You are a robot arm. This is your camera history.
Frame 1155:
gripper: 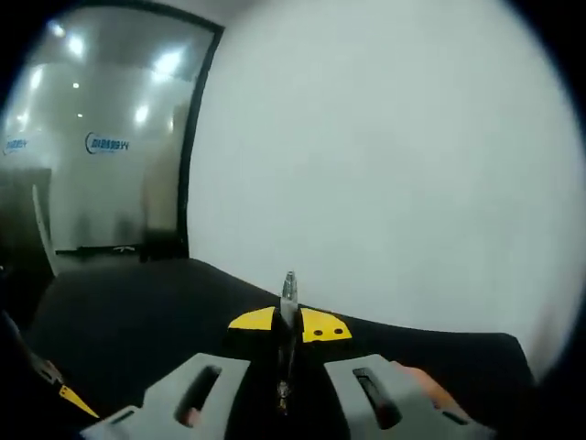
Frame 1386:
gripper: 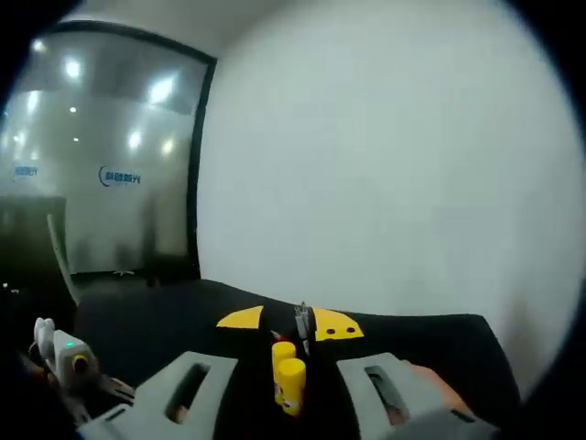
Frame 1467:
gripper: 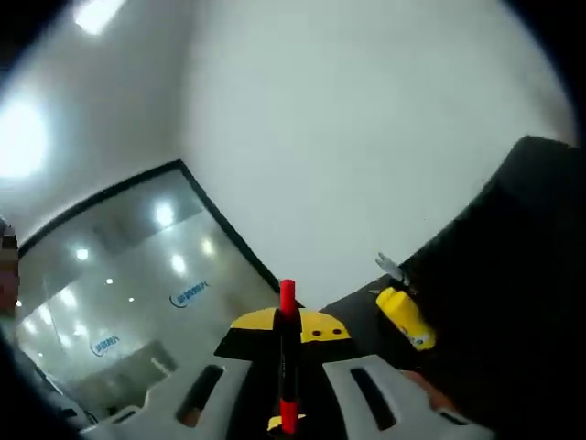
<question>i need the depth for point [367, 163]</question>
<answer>Around 501 millimetres</answer>
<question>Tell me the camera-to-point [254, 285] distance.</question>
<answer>Around 1075 millimetres</answer>
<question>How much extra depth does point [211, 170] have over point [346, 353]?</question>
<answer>Around 1025 millimetres</answer>
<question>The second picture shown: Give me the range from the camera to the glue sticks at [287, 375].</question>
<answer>Around 150 millimetres</answer>
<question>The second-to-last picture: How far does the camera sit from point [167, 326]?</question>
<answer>Around 380 millimetres</answer>
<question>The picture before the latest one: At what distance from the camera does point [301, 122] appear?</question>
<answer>Around 598 millimetres</answer>
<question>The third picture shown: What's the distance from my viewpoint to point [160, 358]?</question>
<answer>Around 610 millimetres</answer>
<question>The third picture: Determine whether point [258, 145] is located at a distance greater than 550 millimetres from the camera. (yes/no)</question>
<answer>Yes</answer>
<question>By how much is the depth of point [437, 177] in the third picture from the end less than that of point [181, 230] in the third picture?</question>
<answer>823 millimetres</answer>
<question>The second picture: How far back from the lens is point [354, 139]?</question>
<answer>Around 497 millimetres</answer>
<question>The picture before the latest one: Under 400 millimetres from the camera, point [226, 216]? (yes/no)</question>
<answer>No</answer>
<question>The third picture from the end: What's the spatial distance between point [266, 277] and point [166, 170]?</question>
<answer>Around 727 millimetres</answer>
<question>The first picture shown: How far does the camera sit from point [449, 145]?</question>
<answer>Around 246 millimetres</answer>
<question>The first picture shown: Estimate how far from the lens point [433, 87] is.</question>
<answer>Around 241 millimetres</answer>
